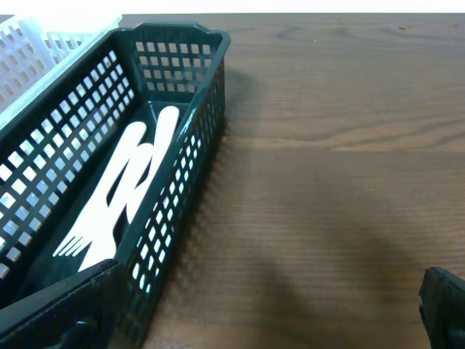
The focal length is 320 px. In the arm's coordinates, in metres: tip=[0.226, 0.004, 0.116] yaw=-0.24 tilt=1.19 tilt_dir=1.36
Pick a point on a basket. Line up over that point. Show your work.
Basket: at (152, 67)
Spot straight below the gripper: below the image
Error right in the image ≈ -0.135 m
Error up in the image ≈ 0.274 m
Image right, in the arm's axes = (cos(yaw), sin(yaw)) = (cos(-0.24), sin(-0.24)) = (0.971, -0.238)
Image up, in the arm's axes = (-sin(yaw), cos(yaw)) = (0.238, 0.971)
Move = error right × image right + error up × image up = -0.135 × (0.971, -0.238) + 0.274 × (0.238, 0.971) = (-0.066, 0.298) m
New position = tip + move = (0.226, 0.004) + (-0.066, 0.298) = (0.160, 0.302) m
Distance to move = √((-0.066)² + 0.298²) = 0.305 m
Lined up before the move (within 0.02 m)? 0.305 ≥ 0.02, so no
